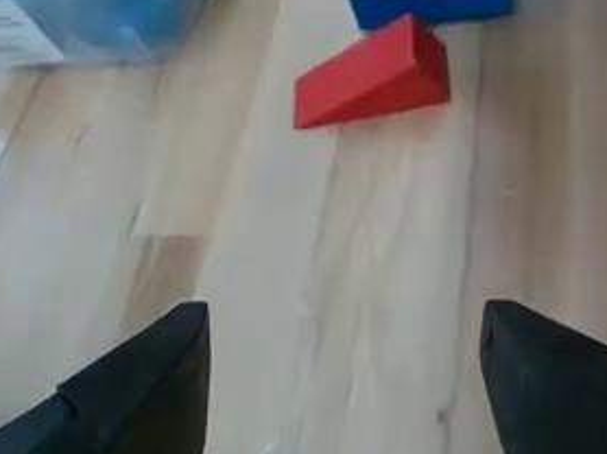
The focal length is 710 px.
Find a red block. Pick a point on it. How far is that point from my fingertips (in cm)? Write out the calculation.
Where the fingertips would meet: pixel (344, 339), depth ≈ 11.0 cm
Red block: pixel (387, 77), depth ≈ 26.8 cm
Ahead = object depth − fingertip depth = 26.8 − 11.0 = 15.8 cm
Right of the fingertips ≈ 3.1 cm
Down from the fingertips ≈ -7.1 cm
Distance = √(ahead² + right² + down²) = √(15.8² + 3.1² + (-7.1)²) = 17.6 cm
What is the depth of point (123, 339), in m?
0.267
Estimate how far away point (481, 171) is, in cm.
25.5
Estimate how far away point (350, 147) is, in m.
0.280
